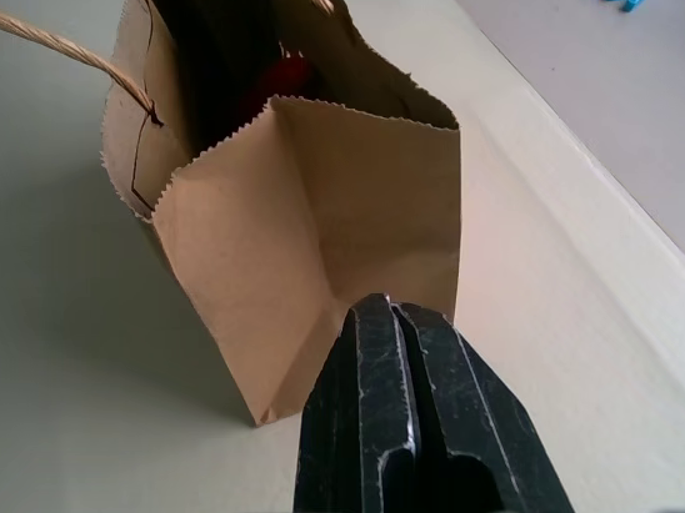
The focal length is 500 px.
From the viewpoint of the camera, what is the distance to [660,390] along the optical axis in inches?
8.54

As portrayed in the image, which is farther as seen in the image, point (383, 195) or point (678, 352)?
point (678, 352)

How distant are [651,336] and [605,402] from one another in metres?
0.044

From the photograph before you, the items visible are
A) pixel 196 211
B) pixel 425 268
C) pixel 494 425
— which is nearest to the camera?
pixel 494 425

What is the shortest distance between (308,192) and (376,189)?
0.073ft

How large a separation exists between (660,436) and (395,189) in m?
0.164

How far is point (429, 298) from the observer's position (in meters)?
0.186

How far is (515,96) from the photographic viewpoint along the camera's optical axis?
1.042ft

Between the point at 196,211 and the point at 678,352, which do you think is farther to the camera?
the point at 678,352

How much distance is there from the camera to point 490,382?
0.069 meters

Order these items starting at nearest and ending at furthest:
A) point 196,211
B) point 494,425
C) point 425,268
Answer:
point 494,425 → point 196,211 → point 425,268

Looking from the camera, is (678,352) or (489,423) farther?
(678,352)

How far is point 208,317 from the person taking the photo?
0.146 meters

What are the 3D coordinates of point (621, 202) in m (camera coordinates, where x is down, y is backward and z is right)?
(-0.030, -0.273, 0.158)

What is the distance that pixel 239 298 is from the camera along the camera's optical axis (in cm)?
15.6

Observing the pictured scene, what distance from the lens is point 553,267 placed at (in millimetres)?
251

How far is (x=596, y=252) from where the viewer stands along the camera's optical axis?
0.256 metres

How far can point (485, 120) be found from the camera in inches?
12.01

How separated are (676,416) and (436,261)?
0.137 metres

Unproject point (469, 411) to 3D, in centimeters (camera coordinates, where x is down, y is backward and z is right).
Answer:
(2.0, -6.3, 1.6)

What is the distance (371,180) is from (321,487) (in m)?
0.108

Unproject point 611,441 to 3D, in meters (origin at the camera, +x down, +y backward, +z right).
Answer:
(0.079, -0.205, 0.115)

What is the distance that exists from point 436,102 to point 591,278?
16.3 centimetres
